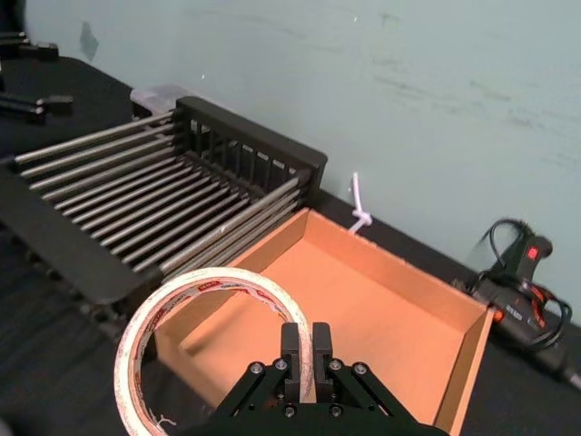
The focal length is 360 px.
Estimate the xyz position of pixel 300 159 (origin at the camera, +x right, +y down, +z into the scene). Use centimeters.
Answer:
(0.8, -6.6, 36.8)

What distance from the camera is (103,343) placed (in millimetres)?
271

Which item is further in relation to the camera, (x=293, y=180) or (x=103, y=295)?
(x=293, y=180)

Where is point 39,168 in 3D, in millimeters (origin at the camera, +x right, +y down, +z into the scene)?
(-239, -52, 334)

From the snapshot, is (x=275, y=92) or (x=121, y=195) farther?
(x=275, y=92)

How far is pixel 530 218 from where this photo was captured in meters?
0.356

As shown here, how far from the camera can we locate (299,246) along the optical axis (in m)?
0.391

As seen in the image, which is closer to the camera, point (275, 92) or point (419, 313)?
point (419, 313)

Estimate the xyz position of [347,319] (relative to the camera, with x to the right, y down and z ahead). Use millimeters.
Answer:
(49, 87, 323)

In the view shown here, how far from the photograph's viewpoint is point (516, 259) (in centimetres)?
34.2

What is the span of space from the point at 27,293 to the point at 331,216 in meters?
0.316

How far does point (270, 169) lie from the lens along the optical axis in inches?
15.81

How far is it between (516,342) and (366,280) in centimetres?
14.0

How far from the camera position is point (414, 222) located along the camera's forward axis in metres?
0.434

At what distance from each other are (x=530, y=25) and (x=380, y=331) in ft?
0.945

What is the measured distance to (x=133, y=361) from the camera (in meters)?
0.168

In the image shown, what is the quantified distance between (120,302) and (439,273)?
0.319 metres

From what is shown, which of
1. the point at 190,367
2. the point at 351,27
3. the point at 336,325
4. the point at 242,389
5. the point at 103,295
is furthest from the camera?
the point at 351,27

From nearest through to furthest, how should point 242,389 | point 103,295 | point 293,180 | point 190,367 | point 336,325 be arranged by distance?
1. point 242,389
2. point 103,295
3. point 190,367
4. point 336,325
5. point 293,180

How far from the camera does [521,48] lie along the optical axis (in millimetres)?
304

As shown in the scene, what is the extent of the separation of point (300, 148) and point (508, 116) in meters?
0.202

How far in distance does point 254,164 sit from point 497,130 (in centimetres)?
25.2

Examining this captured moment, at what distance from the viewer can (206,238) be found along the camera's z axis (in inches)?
10.46
